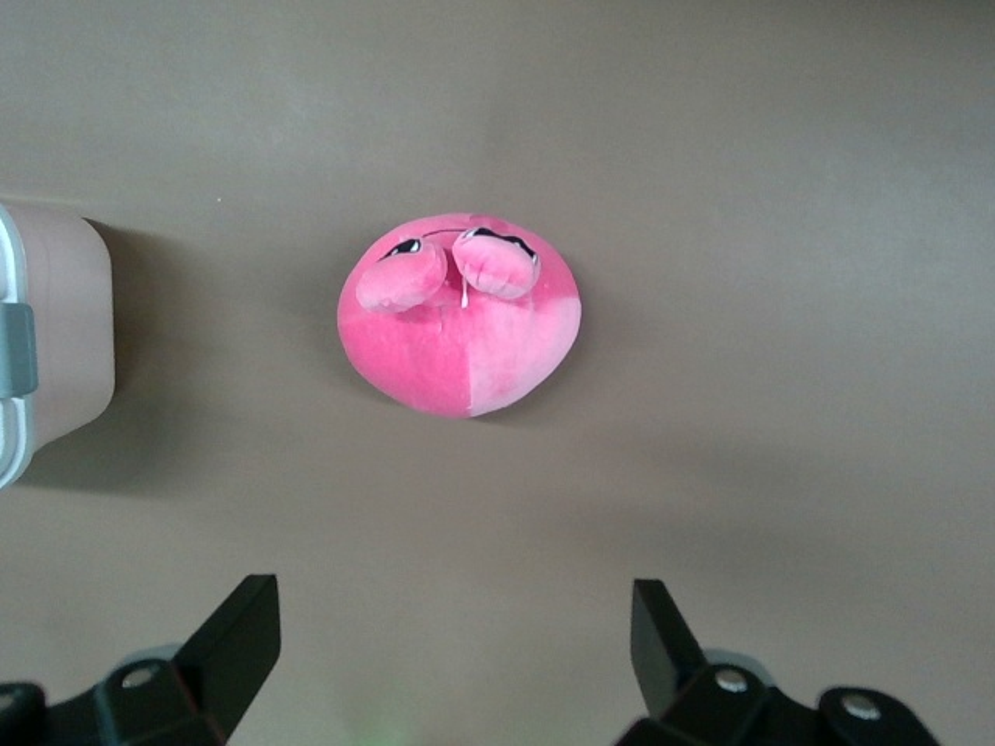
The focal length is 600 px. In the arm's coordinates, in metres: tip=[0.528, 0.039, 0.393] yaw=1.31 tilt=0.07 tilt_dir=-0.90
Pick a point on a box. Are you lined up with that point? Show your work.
Box: pixel (55, 345)
Going straight down, the gripper lands at: (498, 391)
Offset right in the picture ≈ -0.337 m
Offset up in the picture ≈ 0.036 m
Picture right, in the arm's axes = (cos(yaw), sin(yaw)) = (cos(1.31), sin(1.31)) = (0.258, 0.966)
Picture up, in the arm's axes = (-sin(yaw), cos(yaw)) = (-0.966, 0.258)
Move = offset right × picture right + offset up × picture up = -0.337 × (0.258, 0.966) + 0.036 × (-0.966, 0.258) = (-0.122, -0.316) m
Target = tip + move = (0.528, 0.039) + (-0.122, -0.316) = (0.406, -0.277) m
Length of the move = √((-0.122)² + (-0.316)²) = 0.339 m
Lined up (within 0.02 m)? 0.339 ≥ 0.02, so no
